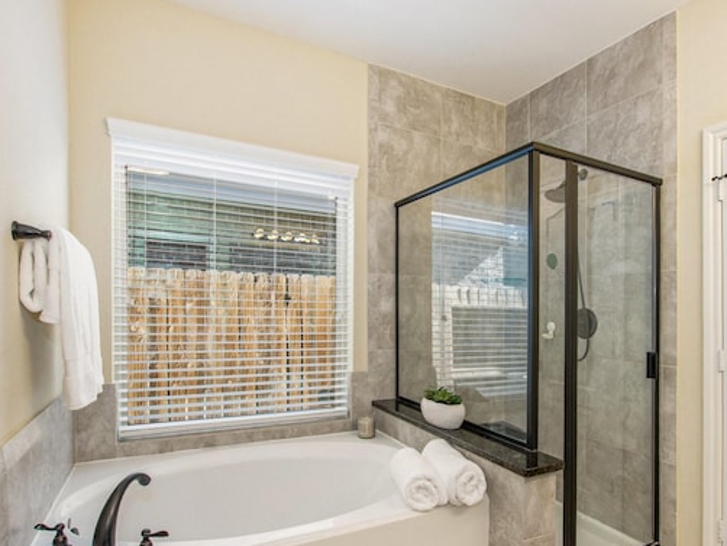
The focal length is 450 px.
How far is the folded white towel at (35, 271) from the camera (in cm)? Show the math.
Edge pixels: (33, 238), (32, 313)
True span ≈ 22.6 cm
Span in pixels = √((33 − 32)² + (313 − 238)²) = 75 px
Distance from the camera = focal length × true span / span in pixels = 450 × 22.6 / 75 = 135.6 cm
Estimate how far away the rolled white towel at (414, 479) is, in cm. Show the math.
Edge pixels: (401, 448), (431, 509)
True span ≈ 25.9 cm
Span in pixels = √((431 − 401)² + (509 − 448)²) = 68 px
Distance from the camera = focal length × true span / span in pixels = 450 × 25.9 / 68 = 171.4 cm
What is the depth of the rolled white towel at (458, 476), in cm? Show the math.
Edge pixels: (437, 438), (474, 505)
True span ≈ 29.1 cm
Span in pixels = √((474 − 437)² + (505 − 438)²) = 77 px
Distance from the camera = focal length × true span / span in pixels = 450 × 29.1 / 77 = 170.1 cm
